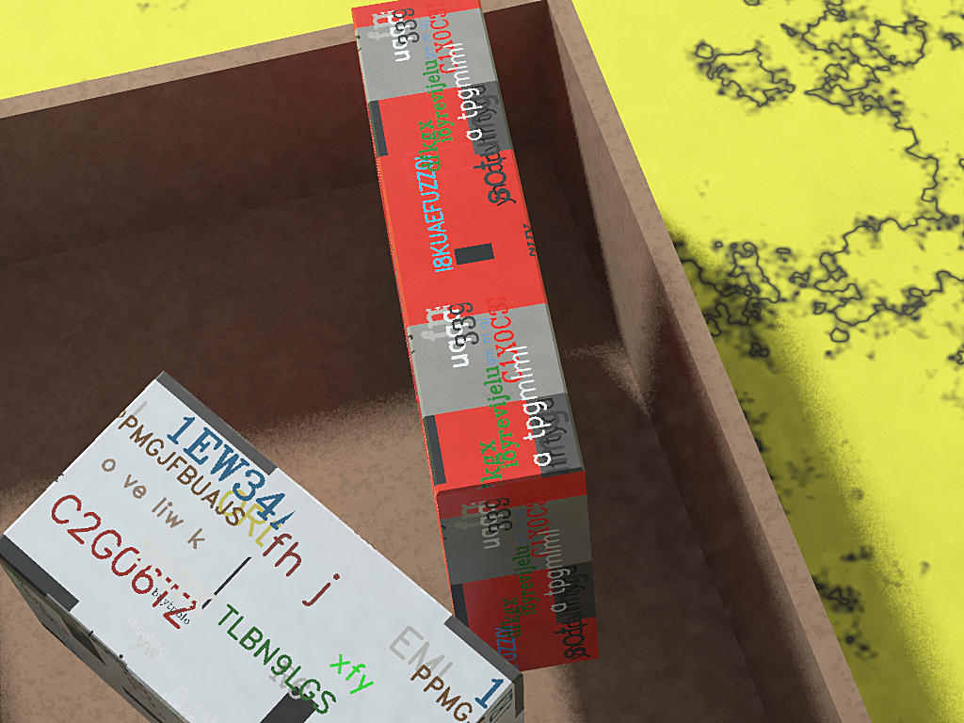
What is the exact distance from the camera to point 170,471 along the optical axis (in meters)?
0.640

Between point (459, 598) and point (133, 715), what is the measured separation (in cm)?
13.3

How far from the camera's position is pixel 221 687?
2.031 ft

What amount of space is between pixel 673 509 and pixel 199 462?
0.186 meters

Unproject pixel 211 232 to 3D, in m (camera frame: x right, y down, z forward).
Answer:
(-0.090, -0.043, 0.832)

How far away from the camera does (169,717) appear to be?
25.06 inches

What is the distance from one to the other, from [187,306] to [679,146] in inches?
6.99

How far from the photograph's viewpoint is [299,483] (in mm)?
776

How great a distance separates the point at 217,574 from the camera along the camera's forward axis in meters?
0.630

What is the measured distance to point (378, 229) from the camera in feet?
2.731

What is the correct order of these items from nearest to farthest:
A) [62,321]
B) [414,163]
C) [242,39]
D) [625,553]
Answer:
[414,163] → [625,553] → [62,321] → [242,39]

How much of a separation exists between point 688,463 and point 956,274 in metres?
0.133

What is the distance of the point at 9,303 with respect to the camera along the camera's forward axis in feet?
2.676

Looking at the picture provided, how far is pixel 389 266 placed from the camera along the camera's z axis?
0.823m

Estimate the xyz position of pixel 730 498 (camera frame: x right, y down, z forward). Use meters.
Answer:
(0.071, 0.039, 0.711)

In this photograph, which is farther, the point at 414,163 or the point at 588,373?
the point at 588,373

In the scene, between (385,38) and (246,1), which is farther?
(246,1)
